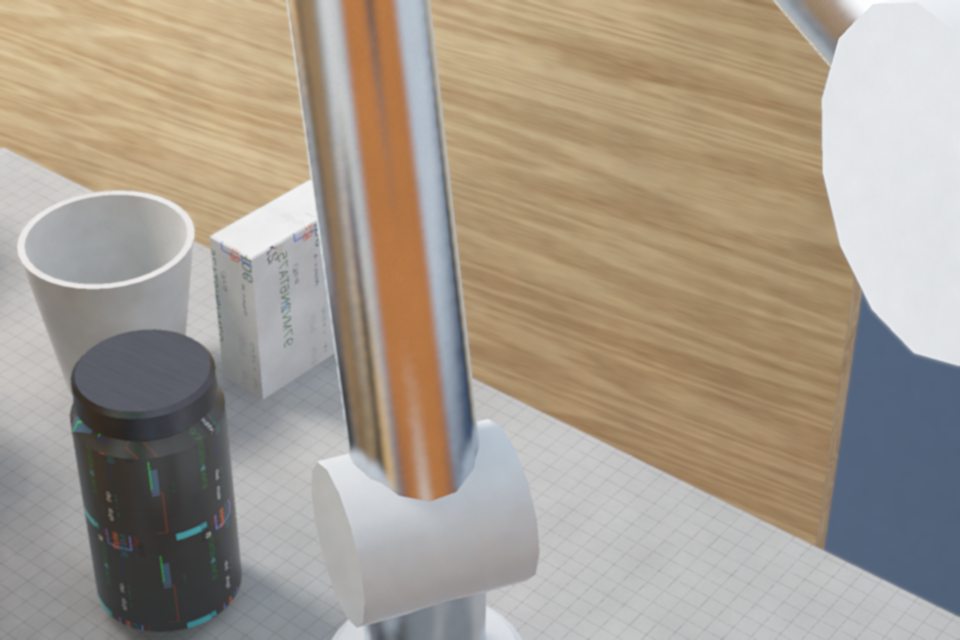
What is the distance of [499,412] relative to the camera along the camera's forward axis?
93.1 centimetres

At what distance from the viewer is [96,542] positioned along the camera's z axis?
31.08 inches

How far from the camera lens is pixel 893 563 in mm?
2182

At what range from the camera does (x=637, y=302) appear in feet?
4.02

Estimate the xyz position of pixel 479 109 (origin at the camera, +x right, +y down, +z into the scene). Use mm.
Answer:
(0, -132, 1211)

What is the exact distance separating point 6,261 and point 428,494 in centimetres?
43.4

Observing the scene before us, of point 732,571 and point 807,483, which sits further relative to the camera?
point 807,483

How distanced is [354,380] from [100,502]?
0.15m

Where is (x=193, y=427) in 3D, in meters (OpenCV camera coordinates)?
(-0.112, 0.042, 0.757)

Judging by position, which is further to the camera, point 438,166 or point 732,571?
point 732,571

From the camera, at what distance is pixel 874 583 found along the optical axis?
0.84 m

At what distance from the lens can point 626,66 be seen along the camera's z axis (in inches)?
44.69

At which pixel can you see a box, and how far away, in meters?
[272,294], 0.910 meters

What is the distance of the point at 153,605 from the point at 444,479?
17.8 cm

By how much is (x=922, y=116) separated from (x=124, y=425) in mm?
482

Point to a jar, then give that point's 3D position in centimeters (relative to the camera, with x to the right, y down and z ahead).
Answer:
(156, 479), at (-12.7, 6.2, 75.6)

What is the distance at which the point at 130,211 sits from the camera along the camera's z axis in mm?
941

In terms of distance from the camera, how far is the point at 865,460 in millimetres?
2326

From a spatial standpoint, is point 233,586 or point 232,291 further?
point 232,291
